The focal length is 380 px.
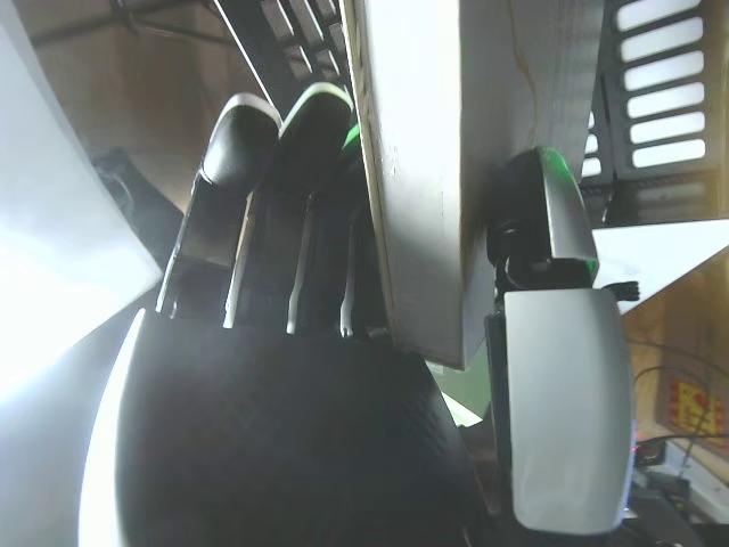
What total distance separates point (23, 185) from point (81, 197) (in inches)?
3.33

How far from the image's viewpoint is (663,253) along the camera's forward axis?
1.404 feet

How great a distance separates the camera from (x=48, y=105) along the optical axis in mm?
525

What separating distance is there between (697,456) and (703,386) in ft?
0.511

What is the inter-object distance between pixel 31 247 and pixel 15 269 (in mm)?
49

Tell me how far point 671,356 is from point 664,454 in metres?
0.208

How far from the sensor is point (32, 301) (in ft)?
2.303

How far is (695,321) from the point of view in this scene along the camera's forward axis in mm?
750

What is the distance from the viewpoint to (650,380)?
69.5cm

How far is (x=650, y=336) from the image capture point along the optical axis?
2.552ft

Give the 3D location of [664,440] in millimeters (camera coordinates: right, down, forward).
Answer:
(480, 231, 614)

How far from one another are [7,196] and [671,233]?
36.35 inches

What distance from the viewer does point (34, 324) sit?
725 mm

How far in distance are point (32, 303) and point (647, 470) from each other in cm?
115.4

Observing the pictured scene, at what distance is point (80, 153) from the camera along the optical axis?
605mm

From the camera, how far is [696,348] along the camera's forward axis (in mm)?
723

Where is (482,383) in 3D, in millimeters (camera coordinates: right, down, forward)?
(106, 82, 378)

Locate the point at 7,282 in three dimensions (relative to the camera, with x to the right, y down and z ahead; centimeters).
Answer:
(-65.7, -3.4, 65.1)
